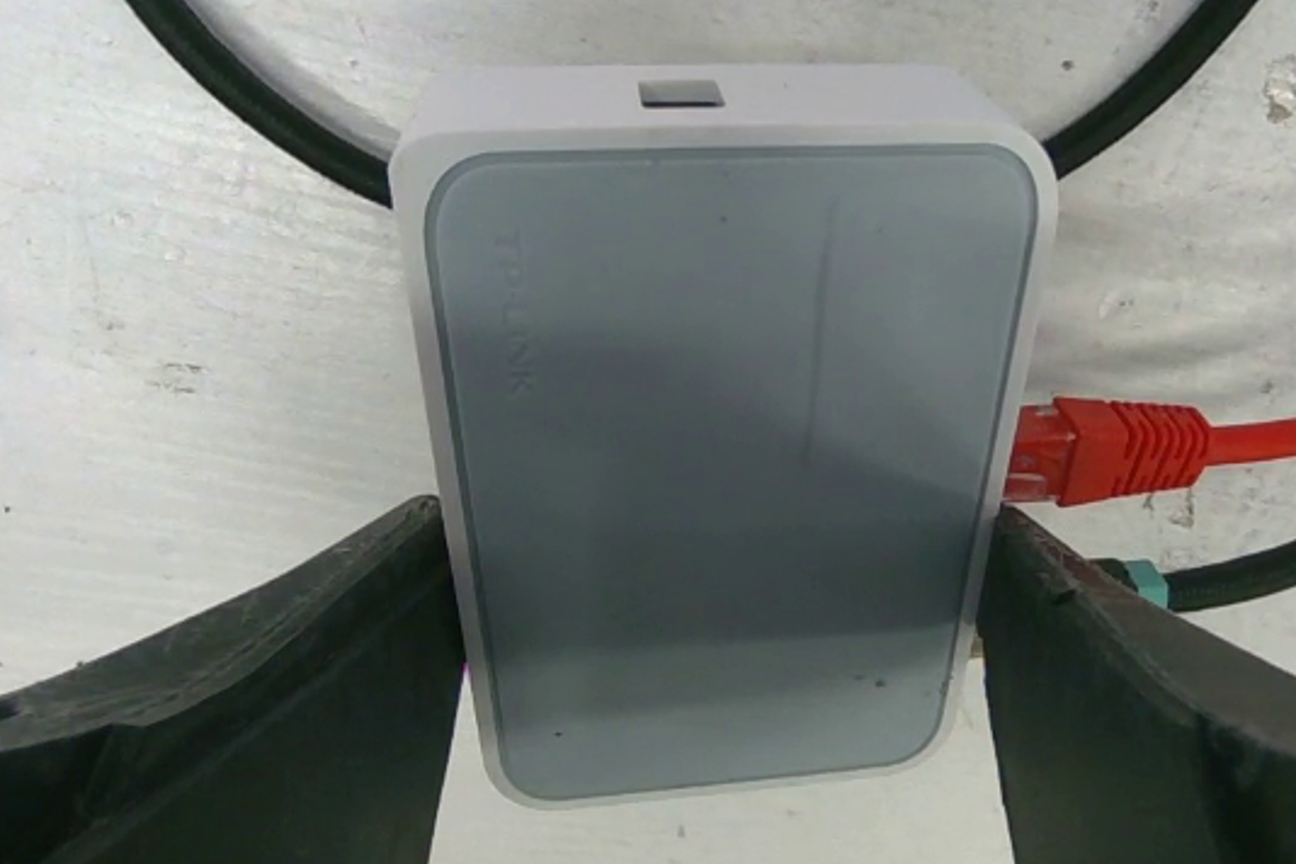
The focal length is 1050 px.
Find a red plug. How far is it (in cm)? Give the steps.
Location: (1100, 450)
Opposite edges: (1106, 498), (1110, 403)
Apparent span = sqrt((1110 - 1106)^2 + (498 - 403)^2) = 95 px
True span: about 1.3 cm
Depth = focal length * true span / apparent span = 1050 * 1.3 / 95 = 14.4 cm
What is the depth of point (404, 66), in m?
0.159
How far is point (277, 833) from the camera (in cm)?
9.0
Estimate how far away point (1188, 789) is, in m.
0.071
